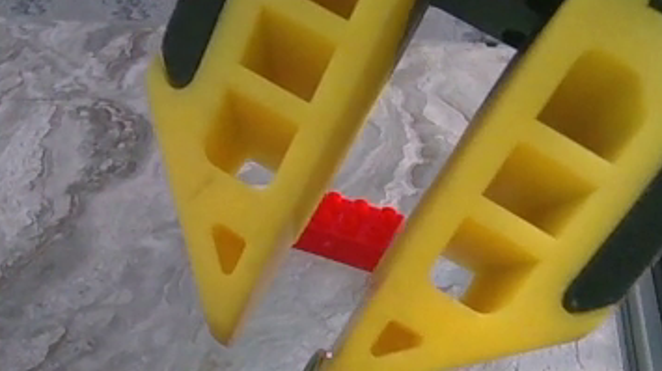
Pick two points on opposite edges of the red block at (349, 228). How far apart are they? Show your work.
Actual size ≈ 3.6 cm
Edges: (339, 261), (360, 199)
Size in the image = √((360 - 339)² + (261 - 199)²) = 65 px
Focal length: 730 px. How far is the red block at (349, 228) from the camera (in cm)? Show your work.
Distance from the camera = focal length · actual size / size in the image = 730 · 3.6 / 65 = 40.4 cm
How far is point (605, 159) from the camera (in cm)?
8.7
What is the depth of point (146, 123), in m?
0.52
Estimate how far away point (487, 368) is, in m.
0.34
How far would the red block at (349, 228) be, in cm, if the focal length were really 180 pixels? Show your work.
Distance from the camera = focal length · actual size / size in the image = 180 · 3.6 / 65 = 10.0 cm
